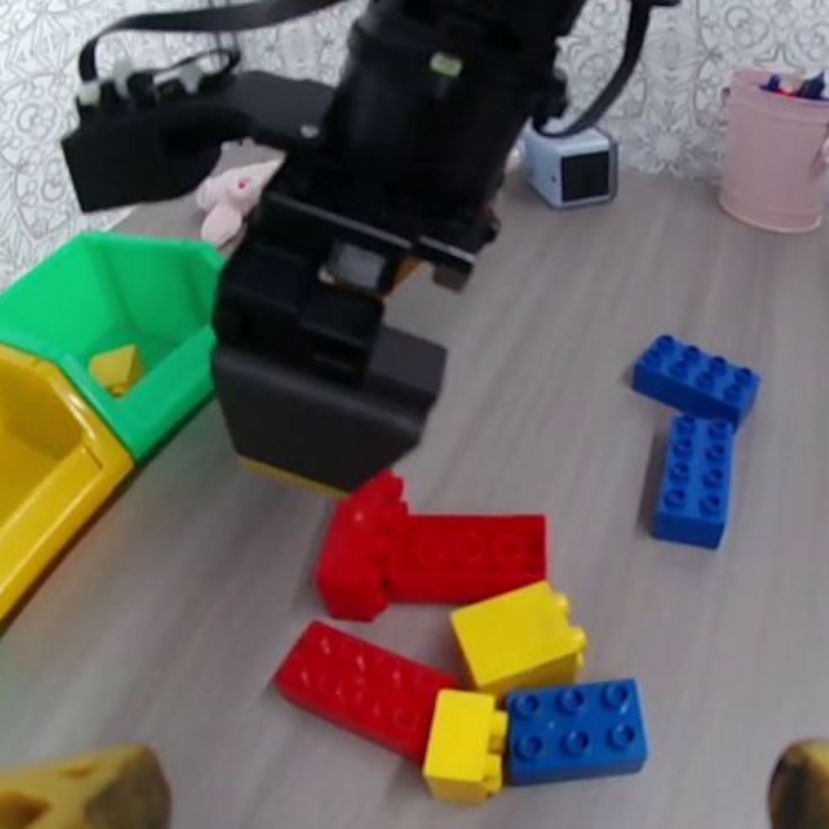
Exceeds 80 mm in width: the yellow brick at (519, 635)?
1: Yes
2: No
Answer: 2: No
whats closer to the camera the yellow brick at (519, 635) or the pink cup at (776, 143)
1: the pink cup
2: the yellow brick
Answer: 2: the yellow brick
